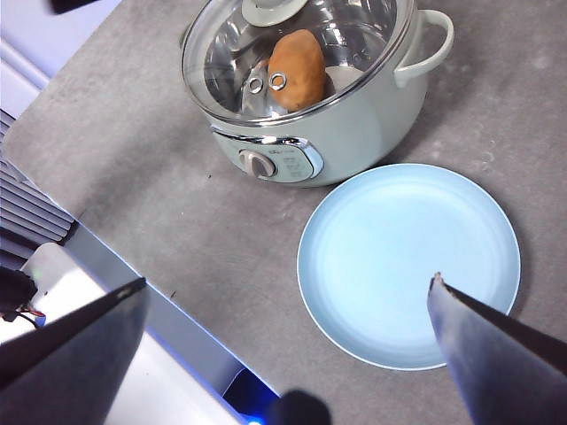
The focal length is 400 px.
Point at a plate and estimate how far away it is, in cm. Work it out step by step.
Pixel: (407, 266)
Opposite edges: (322, 330), (491, 196)
Apparent span = √((491 - 322)² + (330 - 196)²) = 216 px
Physical span ≈ 20.1 cm
Depth = focal length × physical span / apparent span = 400 × 20.1 / 216 = 37.2 cm
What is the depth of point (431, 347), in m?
0.349
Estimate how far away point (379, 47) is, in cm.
45.7
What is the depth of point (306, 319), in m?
0.407
